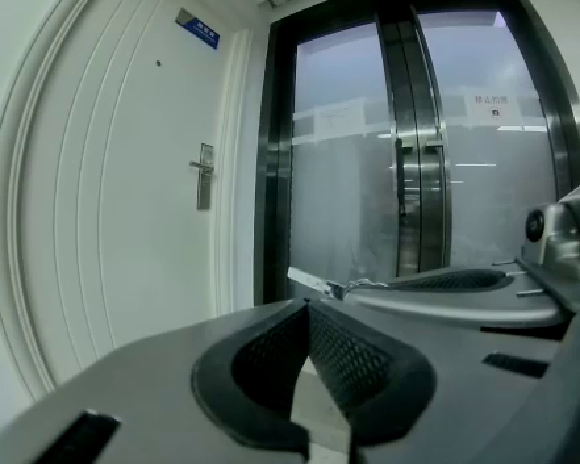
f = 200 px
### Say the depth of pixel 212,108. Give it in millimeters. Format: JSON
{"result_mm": 888}

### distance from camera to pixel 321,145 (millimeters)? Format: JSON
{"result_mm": 1098}

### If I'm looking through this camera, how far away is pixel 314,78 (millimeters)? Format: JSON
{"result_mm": 1081}

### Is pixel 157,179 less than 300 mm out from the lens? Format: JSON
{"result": false}

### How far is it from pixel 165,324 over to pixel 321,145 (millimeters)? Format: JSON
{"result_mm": 1231}

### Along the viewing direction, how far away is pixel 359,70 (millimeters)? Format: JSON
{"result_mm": 923}

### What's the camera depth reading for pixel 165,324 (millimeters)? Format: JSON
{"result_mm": 793}

